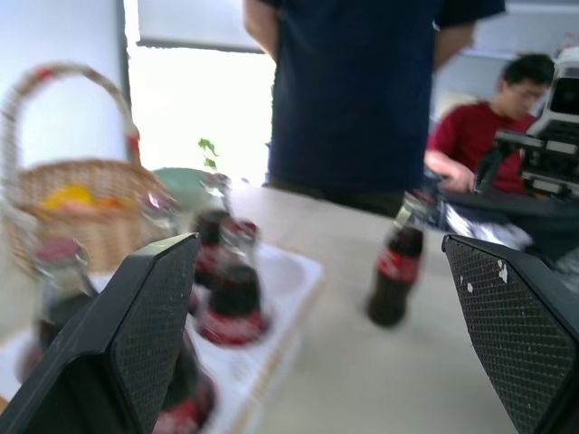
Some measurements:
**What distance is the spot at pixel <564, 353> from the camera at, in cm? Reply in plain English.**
In this image, the depth of the spot at pixel <564, 353> is roughly 6.1 cm.

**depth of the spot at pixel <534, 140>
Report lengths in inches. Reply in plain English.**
The spot at pixel <534, 140> appears at a camera distance of 10.8 in.

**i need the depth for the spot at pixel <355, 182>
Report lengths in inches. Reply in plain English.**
The spot at pixel <355, 182> lies at roughly 34.9 in from the camera.

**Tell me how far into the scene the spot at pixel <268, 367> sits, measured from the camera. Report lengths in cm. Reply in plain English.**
The depth of the spot at pixel <268, 367> is 26.1 cm.

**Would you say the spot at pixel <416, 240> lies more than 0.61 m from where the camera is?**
no

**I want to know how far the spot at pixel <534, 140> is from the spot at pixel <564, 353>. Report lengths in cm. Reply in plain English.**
The straight-line distance between the spot at pixel <534, 140> and the spot at pixel <564, 353> is 26.9 cm.

